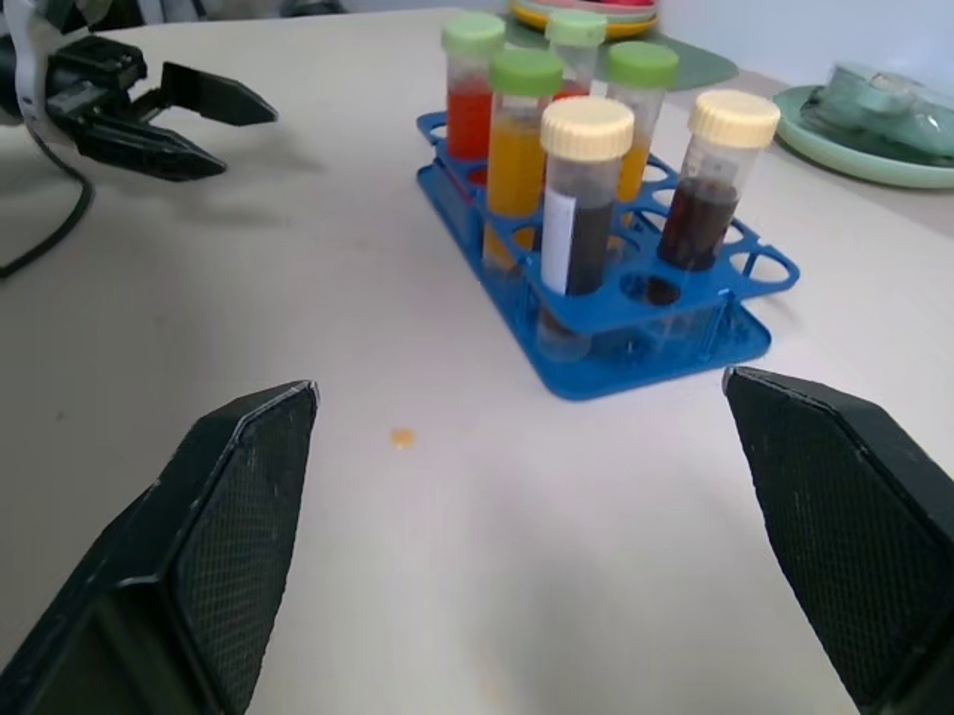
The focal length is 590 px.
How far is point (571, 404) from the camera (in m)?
0.268
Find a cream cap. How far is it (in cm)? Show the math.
Position in the image: (585, 127)
Endpoints: (541, 129), (632, 129)
Size in the image = 632 − 541 = 91 px
Physical size ≈ 3.2 cm
Distance from the camera = focal length × physical size / size in the image = 590 × 3.2 / 91 = 20.7 cm
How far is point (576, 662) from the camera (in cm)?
18.2
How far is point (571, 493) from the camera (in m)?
0.231
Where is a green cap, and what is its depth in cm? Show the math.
Position in the image: (644, 66)
Endpoints: (607, 60), (675, 69)
Size in the image = √((675 − 607)² + (69 − 60)²) = 69 px
Physical size ≈ 3.2 cm
Distance from the camera = focal length × physical size / size in the image = 590 × 3.2 / 69 = 27.4 cm
